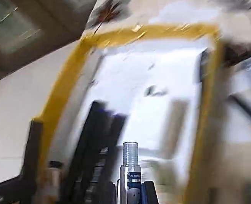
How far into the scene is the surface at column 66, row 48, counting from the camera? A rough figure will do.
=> 146 centimeters
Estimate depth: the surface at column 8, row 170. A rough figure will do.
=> 111 centimeters
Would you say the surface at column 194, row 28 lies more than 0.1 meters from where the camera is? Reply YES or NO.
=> YES
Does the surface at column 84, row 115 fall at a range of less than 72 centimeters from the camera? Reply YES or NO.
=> YES
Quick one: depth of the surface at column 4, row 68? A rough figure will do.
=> 182 centimeters
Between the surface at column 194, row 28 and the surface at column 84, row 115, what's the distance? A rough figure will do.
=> 17 centimeters
